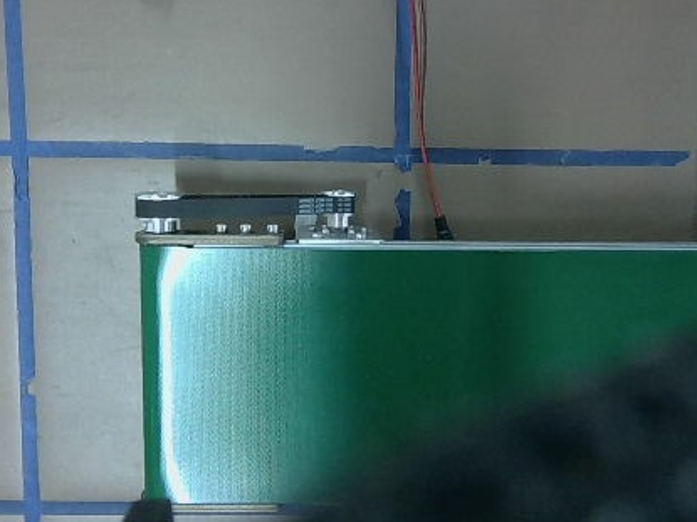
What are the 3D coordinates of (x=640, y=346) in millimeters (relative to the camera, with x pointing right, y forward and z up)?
(164, 440, -48)

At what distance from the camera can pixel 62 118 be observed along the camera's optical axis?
1.576 feet

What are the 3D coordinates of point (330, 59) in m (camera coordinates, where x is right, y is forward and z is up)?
(-0.012, 0.481, 0.126)

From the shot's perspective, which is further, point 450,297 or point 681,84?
point 681,84

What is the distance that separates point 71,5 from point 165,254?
0.17m

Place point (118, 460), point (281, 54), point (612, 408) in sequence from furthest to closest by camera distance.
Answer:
point (118, 460) → point (281, 54) → point (612, 408)

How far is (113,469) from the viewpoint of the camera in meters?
0.52

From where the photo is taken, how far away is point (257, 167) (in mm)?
490

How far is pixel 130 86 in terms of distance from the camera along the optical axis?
47.9 centimetres

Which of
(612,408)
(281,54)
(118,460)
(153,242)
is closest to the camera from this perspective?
(612,408)

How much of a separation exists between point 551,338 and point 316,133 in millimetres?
189

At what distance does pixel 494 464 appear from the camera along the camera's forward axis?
17.4cm

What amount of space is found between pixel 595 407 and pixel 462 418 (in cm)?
24.2

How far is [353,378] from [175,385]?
0.325ft

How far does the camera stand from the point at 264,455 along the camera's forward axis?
1.458ft

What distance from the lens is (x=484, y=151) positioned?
0.49 m

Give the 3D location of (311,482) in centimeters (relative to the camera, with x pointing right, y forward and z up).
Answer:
(-2.1, 44.8, -12.6)

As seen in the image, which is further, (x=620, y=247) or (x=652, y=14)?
(x=652, y=14)

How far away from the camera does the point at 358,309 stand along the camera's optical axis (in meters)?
0.43

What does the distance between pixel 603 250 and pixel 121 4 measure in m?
0.32

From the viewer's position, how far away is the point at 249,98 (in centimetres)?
48.3

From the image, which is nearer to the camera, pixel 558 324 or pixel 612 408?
pixel 612 408

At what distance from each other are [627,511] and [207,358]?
0.29m
